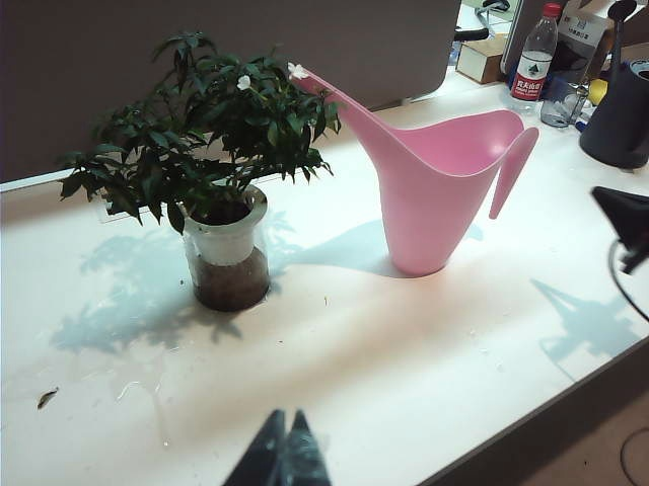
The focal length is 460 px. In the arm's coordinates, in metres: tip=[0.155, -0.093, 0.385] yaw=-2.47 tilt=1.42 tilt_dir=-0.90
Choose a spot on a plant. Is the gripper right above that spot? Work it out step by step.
Plant: at (274, 109)
Going straight down, the gripper lands: below the image
Gap right in the image ≈ -0.045 m
Gap up in the image ≈ 0.334 m
Image right, in the arm's axes = (cos(yaw), sin(yaw)) = (cos(-2.47), sin(-2.47)) = (-0.783, -0.622)
Image up, in the arm's axes = (-sin(yaw), cos(yaw)) = (0.622, -0.783)
Move = gap right × image right + gap up × image up = -0.045 × (-0.783, -0.622) + 0.334 × (0.622, -0.783) = (0.243, -0.234) m
Goal = tip + move = (0.155, -0.093) + (0.243, -0.234) = (0.398, -0.327) m
Distance to move = √(0.243² + (-0.234)²) = 0.337 m
Lined up (within 0.02 m)? 0.337 ≥ 0.02, so no
